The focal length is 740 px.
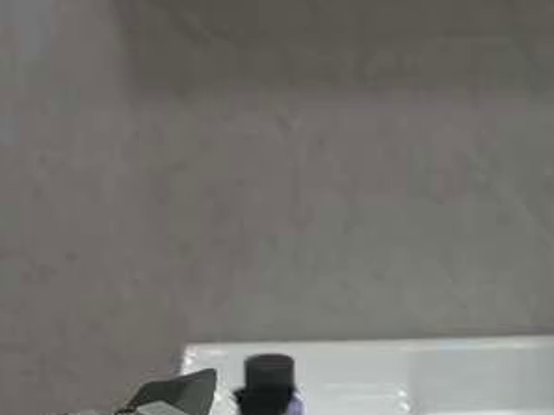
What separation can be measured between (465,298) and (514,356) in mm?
71

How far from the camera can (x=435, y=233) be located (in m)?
0.694

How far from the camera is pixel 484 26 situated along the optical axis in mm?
672

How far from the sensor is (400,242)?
696 mm

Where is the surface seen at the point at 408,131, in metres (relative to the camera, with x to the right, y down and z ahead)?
(0.125, -0.073, 0.684)

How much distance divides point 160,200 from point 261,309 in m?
0.141

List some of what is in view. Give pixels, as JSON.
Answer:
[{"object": "capped bottle", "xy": [268, 382]}]

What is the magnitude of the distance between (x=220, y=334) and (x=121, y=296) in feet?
0.328

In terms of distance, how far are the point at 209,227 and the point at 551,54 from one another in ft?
1.197

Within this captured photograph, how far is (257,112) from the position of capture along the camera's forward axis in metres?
0.688

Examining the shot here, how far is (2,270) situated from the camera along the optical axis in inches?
28.14

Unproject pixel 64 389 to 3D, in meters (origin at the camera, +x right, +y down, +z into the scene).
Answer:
(-0.205, 0.177, 0.727)

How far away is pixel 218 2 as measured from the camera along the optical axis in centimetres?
67.8

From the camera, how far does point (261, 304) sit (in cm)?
70.8

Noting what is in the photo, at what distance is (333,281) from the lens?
0.702 metres
